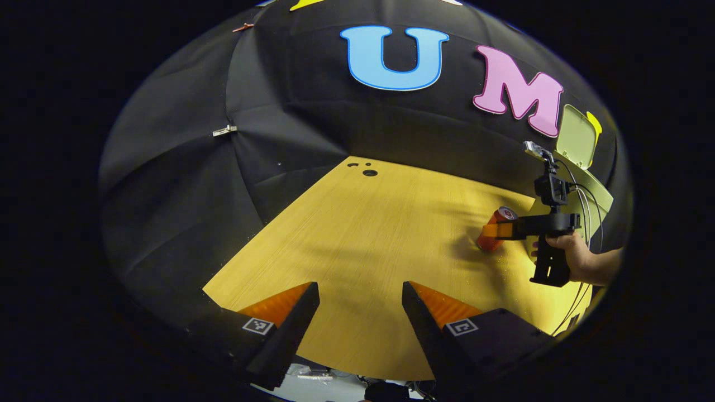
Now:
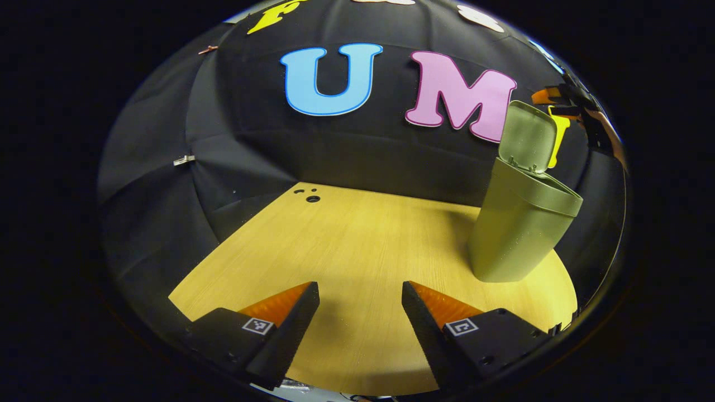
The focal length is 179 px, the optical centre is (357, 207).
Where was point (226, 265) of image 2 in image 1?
[284, 242]
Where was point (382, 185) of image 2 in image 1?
[442, 165]
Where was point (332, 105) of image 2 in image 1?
[400, 81]
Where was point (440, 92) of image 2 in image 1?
[504, 84]
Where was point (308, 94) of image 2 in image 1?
[374, 68]
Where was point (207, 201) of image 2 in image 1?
[249, 174]
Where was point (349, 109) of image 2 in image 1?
[418, 86]
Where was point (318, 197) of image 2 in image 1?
[375, 172]
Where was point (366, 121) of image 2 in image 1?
[432, 101]
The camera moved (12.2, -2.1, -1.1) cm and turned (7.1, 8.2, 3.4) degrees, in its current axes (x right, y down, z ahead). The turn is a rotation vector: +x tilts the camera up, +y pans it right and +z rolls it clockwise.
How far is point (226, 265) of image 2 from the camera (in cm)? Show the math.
In image 1: (284, 242)
Lens distortion: too large to triangulate
Depth by eye ≈ 33.5 cm
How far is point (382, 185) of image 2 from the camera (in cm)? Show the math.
In image 1: (442, 165)
Lens distortion: too large to triangulate
Depth by eye ≈ 66.4 cm
